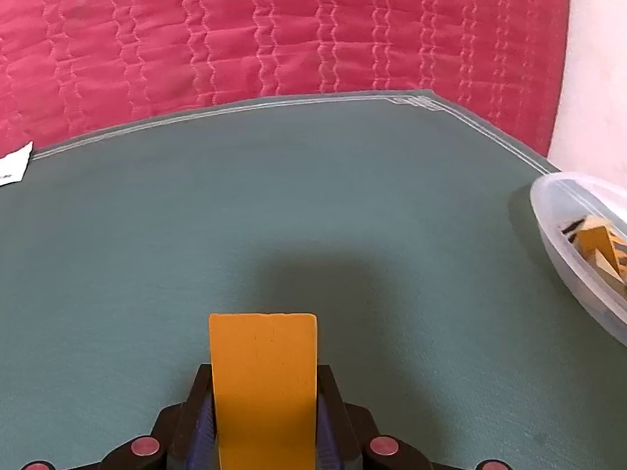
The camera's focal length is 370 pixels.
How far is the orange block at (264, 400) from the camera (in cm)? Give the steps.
Actual size ≈ 2.9 cm
Edge pixels: (214, 402), (315, 400)
Size in pixels = √((315 - 214)² + (402 - 400)²) = 101 px
Distance from the camera = focal length · actual size / size in pixels = 370 · 2.9 / 101 = 10.6 cm
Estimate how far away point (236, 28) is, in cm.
45.2
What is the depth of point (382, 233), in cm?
24.9
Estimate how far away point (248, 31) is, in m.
0.46
